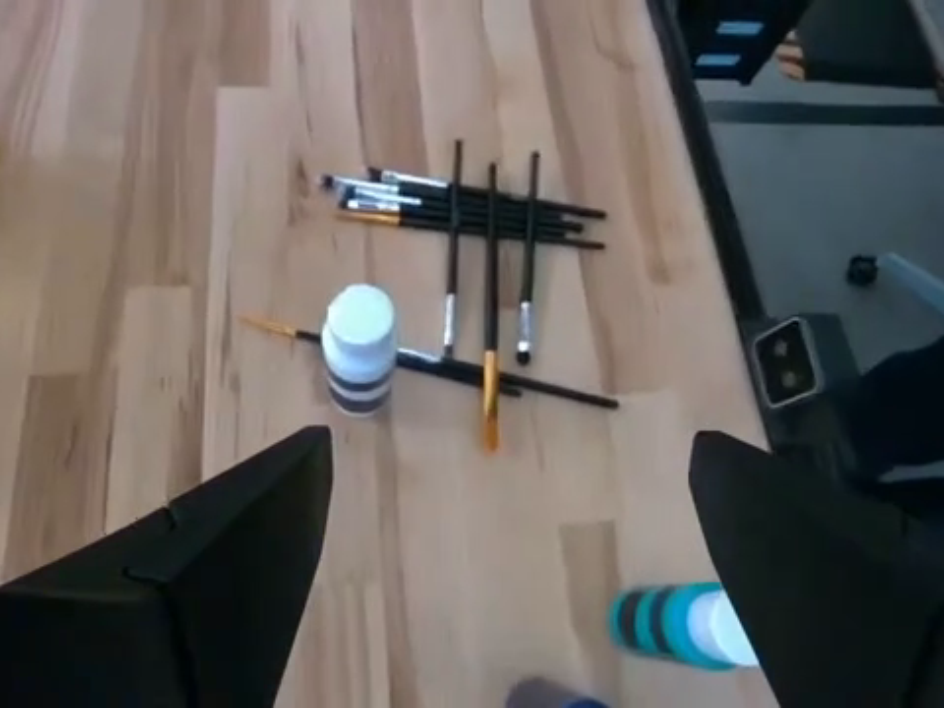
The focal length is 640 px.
### A list of the two items meant to run from left to right was accidentally written right to left. Which item heads that mistaken list, the white-capped bottle at x=358, y=333 or the white cap at x=716, y=630?
the white cap

### Is it untrue that the white cap at x=716, y=630 is not left of the white-capped bottle at x=358, y=333?
no

